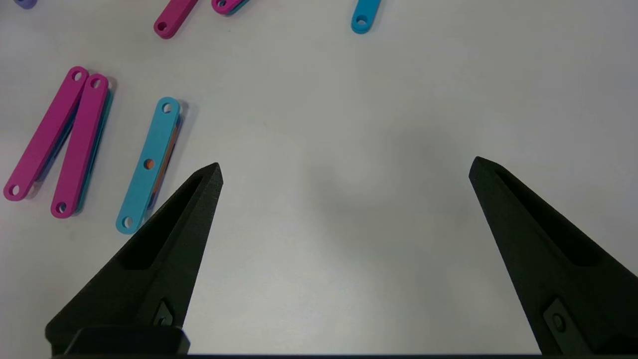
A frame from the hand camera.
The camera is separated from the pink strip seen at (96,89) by 0.283 m.
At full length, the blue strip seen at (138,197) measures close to 0.117 m.
